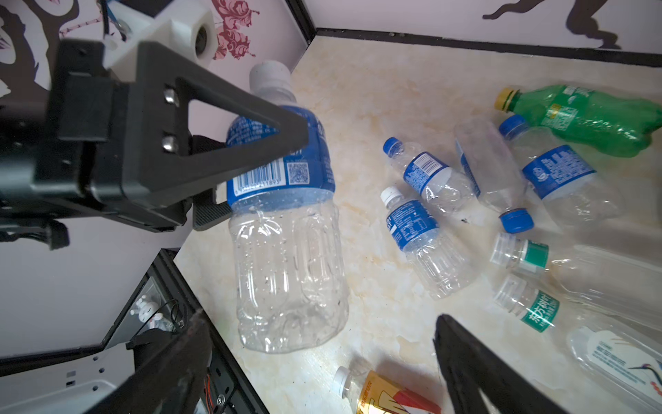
Q: how much do i slide the jaws over and up or down so they're lined up on the green bottle
Answer in centimetres. A rough figure will do.
A: Move 32cm to the right and 4cm up.
Q: Where does the pale blue label near (559, 166) sit laterally compared with the fingertips, in centimetres? A rough figure will do.
A: For the pale blue label near (559, 166): 28cm to the right.
Q: how far till the fingertips are even with the green bottle
Answer in centimetres. A rough figure will do.
A: The green bottle is 23cm ahead.
